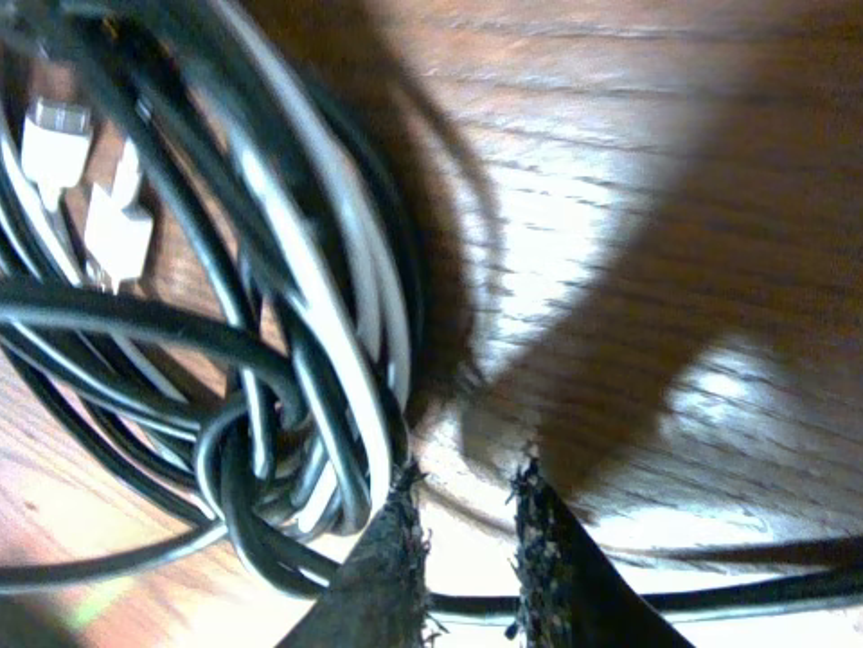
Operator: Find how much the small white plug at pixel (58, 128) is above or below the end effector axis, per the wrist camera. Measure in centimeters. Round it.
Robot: up 6 centimeters
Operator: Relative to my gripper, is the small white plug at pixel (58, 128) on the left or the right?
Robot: left
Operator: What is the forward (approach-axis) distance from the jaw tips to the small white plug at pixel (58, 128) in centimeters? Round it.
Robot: 4 centimeters
